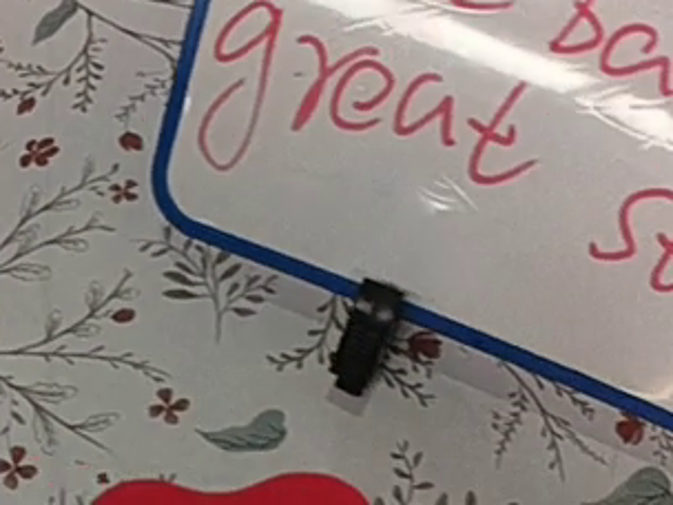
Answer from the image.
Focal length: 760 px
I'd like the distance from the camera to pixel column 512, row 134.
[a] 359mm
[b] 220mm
b
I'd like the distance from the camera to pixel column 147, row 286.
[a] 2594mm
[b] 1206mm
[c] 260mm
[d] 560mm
c
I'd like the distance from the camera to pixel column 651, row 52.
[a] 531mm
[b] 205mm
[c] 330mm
b
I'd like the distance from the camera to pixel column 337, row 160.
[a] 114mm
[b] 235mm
b
